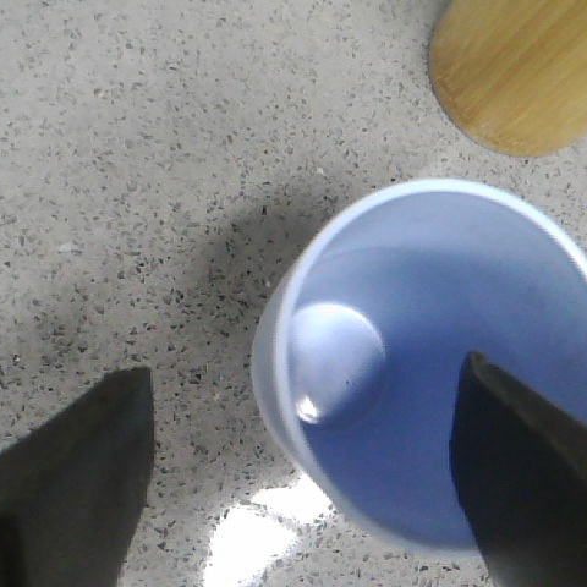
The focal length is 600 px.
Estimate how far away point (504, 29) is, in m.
0.20
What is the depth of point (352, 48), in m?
0.25
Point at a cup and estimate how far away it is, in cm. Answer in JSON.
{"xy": [432, 272], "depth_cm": 17.4}
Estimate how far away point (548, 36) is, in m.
0.19
